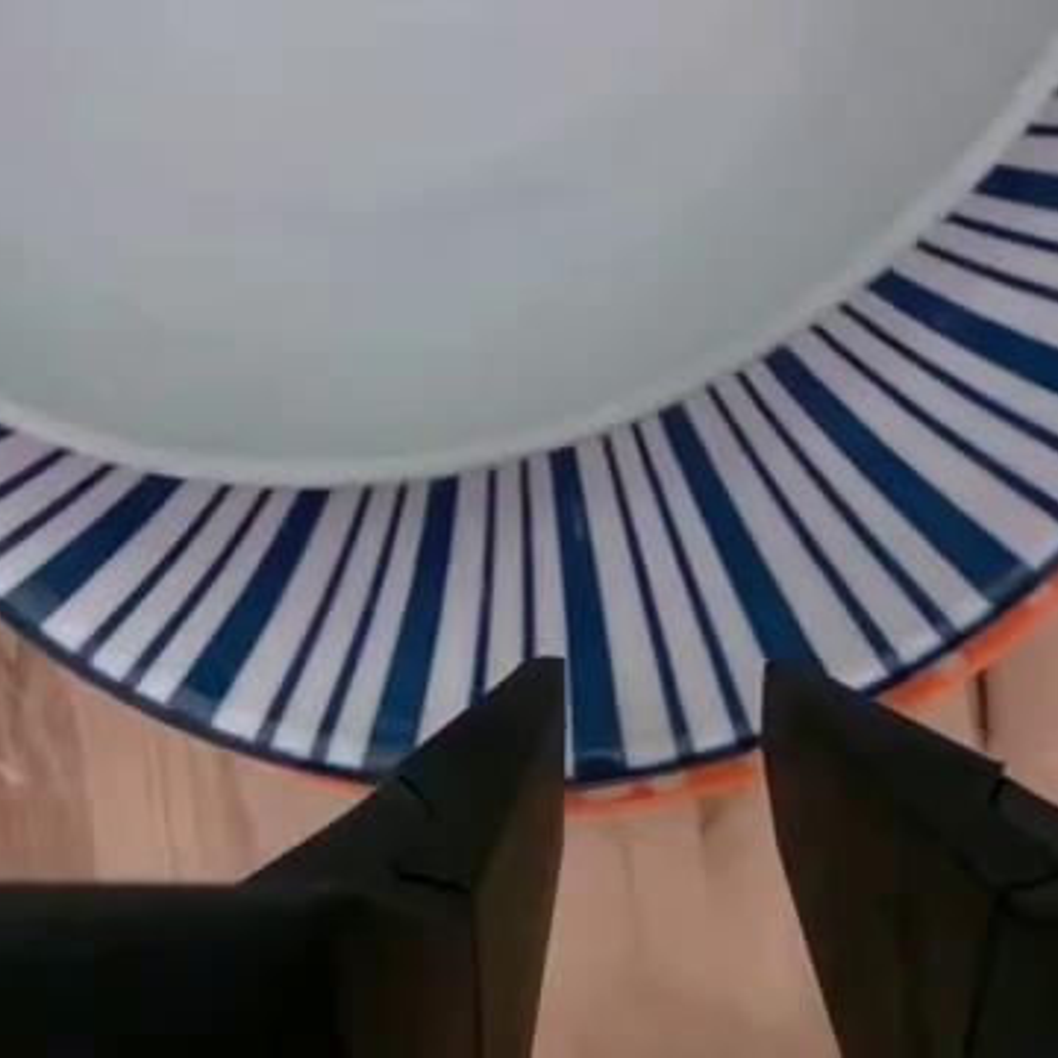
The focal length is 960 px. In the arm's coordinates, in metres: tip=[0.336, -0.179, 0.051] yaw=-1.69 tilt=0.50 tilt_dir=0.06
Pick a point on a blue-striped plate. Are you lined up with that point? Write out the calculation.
Blue-striped plate: at (595, 601)
Spot straight below the gripper: (662, 701)
Offset right in the image: about -0.010 m
Offset up in the image: about 0.014 m
Image right, in the arm's axes = (cos(yaw), sin(yaw)) = (cos(-1.69), sin(-1.69)) = (-0.119, -0.993)
Image up, in the arm's axes = (-sin(yaw), cos(yaw)) = (0.993, -0.119)
Move = offset right * image right + offset up * image up = -0.010 * (-0.119, -0.993) + 0.014 * (0.993, -0.119) = (0.015, 0.008) m
Target = tip + move = (0.336, -0.179) + (0.015, 0.008) = (0.351, -0.171) m
Distance to move = sqrt(0.015^2 + 0.008^2) = 0.017 m
Lined up (within 0.02 m)? 0.017 < 0.02, so yes
